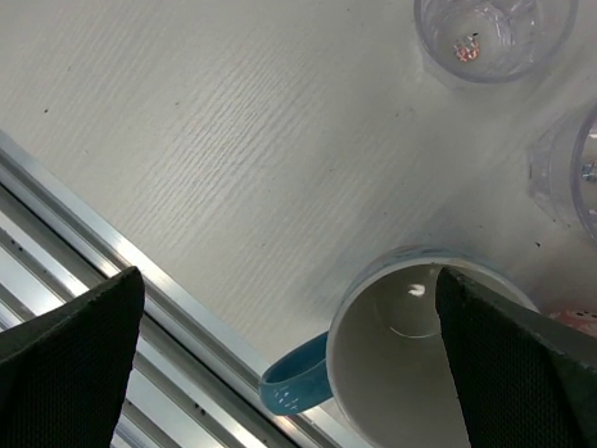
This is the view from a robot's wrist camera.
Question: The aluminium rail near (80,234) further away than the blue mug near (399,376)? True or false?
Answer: true

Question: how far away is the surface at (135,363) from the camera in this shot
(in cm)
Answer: ~31.8 centimetres

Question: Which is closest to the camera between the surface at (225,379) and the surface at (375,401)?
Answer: the surface at (375,401)

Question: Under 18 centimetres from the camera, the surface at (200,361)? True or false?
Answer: false

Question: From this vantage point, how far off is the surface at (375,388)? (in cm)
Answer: ~21.5 centimetres

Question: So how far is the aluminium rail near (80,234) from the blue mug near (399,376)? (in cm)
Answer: ~21.5 centimetres

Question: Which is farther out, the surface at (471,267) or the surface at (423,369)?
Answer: the surface at (423,369)

